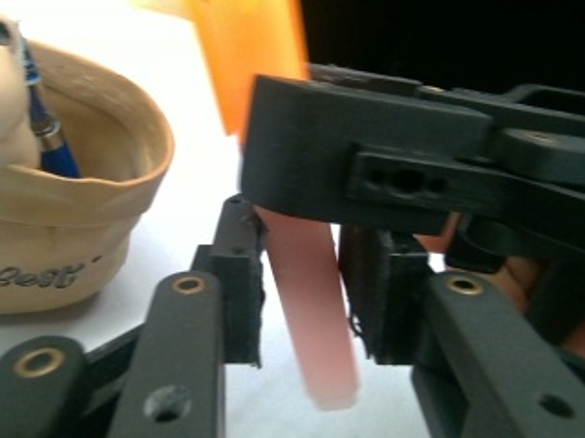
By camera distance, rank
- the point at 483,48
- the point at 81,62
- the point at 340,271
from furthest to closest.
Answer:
the point at 483,48 → the point at 81,62 → the point at 340,271

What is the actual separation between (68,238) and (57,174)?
3.6cm

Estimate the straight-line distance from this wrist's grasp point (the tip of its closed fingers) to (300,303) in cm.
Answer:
2.3

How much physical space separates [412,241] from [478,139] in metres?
0.02

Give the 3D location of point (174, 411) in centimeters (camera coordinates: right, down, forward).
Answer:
(-1.4, 2.3, 4.7)

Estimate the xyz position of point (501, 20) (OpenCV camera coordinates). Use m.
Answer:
(0.421, -0.402, 0.835)

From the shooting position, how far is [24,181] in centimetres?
9.7

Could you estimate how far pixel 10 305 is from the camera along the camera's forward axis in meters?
0.13

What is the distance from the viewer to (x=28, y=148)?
0.322ft

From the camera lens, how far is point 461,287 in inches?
2.83

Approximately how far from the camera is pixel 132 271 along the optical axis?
0.19 meters

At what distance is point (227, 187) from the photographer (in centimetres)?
27.4

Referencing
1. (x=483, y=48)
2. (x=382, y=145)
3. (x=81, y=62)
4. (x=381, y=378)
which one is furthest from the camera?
(x=483, y=48)

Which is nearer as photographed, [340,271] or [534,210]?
[534,210]

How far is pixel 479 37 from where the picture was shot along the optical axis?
2.840ft

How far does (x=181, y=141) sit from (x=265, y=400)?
0.590ft

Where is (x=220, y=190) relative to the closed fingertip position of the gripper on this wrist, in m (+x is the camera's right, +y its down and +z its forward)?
(-0.049, -0.027, 0.151)

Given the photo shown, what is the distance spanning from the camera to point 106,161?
0.16 meters

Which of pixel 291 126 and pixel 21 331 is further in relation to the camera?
pixel 21 331

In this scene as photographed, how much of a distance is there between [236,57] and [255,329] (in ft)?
0.18

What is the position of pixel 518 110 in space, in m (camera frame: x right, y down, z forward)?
(0.051, -0.025, 0.094)

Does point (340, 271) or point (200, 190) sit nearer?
point (340, 271)

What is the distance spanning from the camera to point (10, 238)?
4.24 inches

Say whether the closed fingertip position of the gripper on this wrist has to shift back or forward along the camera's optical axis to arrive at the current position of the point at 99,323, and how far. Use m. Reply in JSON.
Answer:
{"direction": "forward", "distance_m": 0.047}

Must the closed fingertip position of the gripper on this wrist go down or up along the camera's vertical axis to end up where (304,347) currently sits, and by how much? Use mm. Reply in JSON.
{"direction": "down", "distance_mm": 25}

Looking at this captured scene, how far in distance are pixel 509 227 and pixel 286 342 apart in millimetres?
166

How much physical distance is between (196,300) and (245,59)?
49 millimetres
